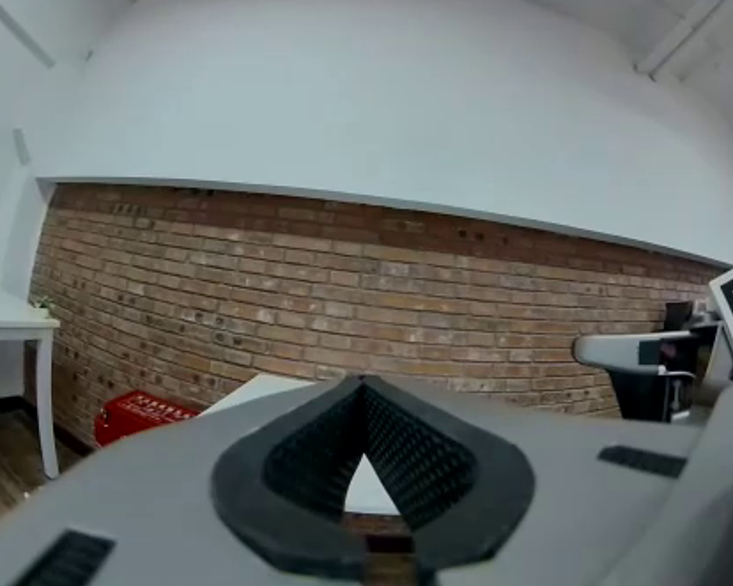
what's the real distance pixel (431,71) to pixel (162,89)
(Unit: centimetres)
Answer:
About 130.0 centimeters.
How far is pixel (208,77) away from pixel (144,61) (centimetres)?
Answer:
About 56.6 centimeters.
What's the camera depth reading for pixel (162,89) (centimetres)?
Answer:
About 84.6 centimeters.
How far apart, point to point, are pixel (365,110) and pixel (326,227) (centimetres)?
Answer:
About 49.1 centimeters.
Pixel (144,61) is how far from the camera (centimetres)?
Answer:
About 84.3 centimeters.
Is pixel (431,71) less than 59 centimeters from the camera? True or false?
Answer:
False.
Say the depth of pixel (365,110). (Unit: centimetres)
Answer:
About 87.5 centimeters.
